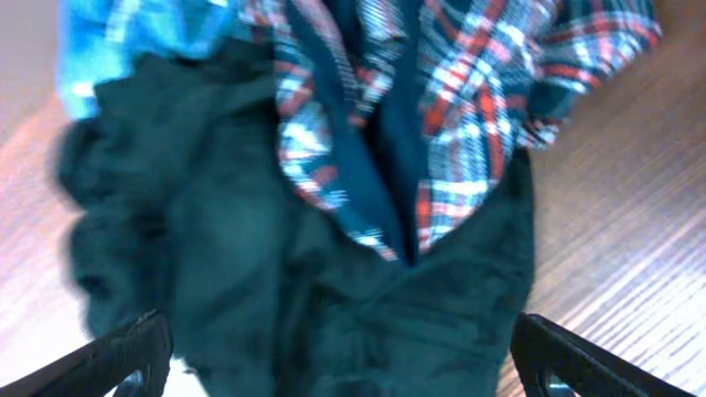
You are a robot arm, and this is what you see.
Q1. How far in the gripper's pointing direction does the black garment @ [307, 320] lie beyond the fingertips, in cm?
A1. 7.9 cm.

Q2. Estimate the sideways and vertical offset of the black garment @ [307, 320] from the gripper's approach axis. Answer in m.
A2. Left: 0.024 m; down: 0.072 m.

